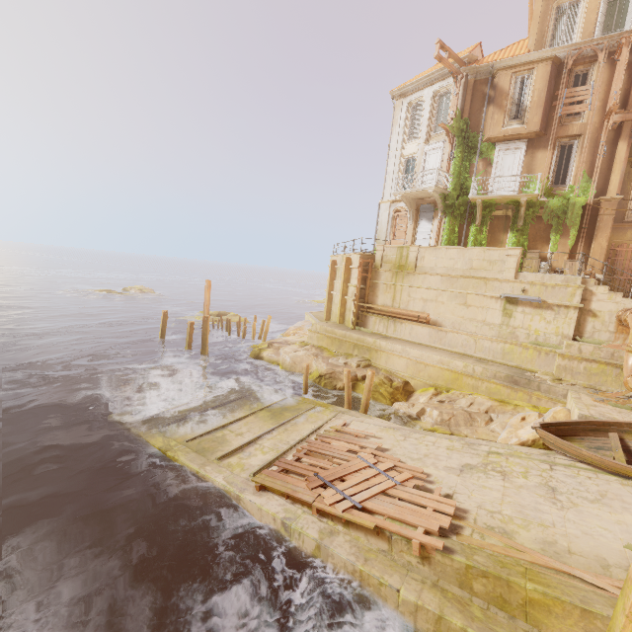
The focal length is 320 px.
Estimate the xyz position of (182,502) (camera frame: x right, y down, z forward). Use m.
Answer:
(-3.92, 5.46, 9.27)

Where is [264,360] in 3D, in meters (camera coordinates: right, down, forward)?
(-3.55, 3.08, 21.64)

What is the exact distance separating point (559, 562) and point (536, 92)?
23.2 m

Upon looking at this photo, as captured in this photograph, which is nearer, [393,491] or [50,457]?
[393,491]

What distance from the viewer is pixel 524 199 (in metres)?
18.2

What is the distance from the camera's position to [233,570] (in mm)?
7535

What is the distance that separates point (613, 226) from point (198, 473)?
2490 centimetres

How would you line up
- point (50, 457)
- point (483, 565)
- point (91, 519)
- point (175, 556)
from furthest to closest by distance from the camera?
point (50, 457) > point (91, 519) > point (175, 556) > point (483, 565)

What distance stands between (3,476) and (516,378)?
19214 millimetres

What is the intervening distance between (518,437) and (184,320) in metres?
31.5

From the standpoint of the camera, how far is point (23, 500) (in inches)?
365

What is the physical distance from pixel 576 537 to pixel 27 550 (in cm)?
1274

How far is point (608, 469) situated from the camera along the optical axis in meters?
8.85

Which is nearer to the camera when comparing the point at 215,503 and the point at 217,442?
the point at 215,503

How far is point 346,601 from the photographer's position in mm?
6906

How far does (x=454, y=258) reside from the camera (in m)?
17.3

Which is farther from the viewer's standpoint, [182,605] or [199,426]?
[199,426]

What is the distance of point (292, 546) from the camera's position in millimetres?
7734

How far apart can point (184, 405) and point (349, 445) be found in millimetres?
7968

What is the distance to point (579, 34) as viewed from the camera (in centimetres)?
1772

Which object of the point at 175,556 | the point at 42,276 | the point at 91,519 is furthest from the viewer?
the point at 42,276

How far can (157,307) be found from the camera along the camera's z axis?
44.8 meters

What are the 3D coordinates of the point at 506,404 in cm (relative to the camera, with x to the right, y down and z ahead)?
(810, 377, 1347)
